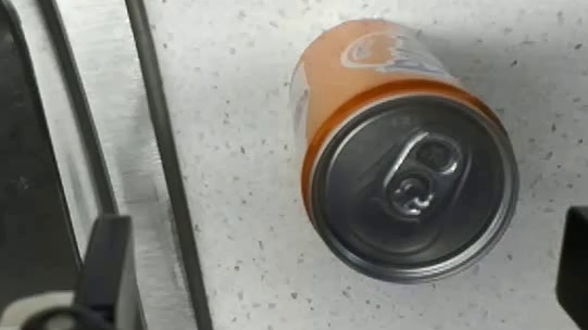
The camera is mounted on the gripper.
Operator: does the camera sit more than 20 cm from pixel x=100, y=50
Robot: Yes.
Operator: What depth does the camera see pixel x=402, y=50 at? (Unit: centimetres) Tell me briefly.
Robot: 24.7 cm or so.
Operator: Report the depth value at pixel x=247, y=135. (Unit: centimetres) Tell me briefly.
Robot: Close to 31.6 cm.
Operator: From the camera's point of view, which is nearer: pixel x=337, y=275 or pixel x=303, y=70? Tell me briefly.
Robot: Going with pixel x=303, y=70.
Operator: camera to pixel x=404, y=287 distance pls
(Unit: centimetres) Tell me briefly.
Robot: Roughly 34.1 cm.
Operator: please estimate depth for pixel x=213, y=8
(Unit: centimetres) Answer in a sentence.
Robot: Pixel x=213, y=8 sits about 29.8 cm away.
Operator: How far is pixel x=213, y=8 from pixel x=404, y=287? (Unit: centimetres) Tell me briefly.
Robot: Around 14.1 cm, point to point.
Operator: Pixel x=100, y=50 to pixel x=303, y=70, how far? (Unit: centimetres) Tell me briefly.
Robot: 8.1 cm or so.
